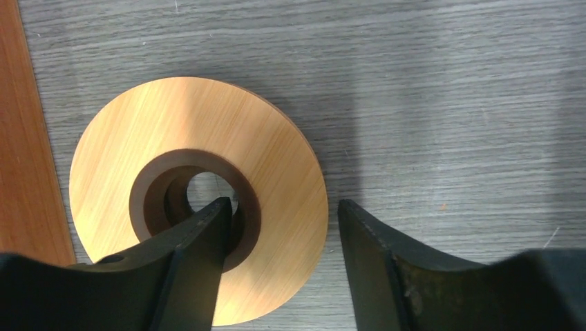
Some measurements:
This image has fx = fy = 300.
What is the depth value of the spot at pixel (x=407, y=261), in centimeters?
6.9 cm.
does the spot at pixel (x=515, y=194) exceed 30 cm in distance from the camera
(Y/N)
N.
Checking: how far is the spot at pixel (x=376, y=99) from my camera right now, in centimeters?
14.0 cm.
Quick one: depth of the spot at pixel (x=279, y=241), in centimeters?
13.3 cm.
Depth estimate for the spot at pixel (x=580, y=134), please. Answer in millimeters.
134 mm.
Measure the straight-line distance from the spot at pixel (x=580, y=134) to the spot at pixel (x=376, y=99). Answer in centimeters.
9.2 cm.
